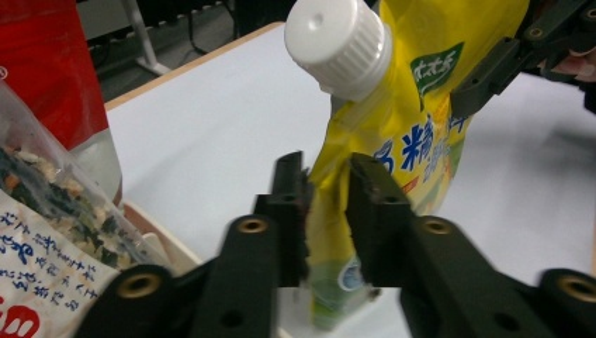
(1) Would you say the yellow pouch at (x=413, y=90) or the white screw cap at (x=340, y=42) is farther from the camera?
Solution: The yellow pouch
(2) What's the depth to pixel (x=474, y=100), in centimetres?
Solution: Approximately 15.9 cm
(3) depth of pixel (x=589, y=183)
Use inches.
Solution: Approximately 11.5 in
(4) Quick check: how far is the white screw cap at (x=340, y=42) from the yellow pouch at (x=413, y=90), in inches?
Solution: Approximately 1.6 in
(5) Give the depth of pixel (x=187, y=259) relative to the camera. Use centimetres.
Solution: Approximately 18.5 cm
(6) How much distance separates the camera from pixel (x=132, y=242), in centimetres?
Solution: Approximately 14.6 cm
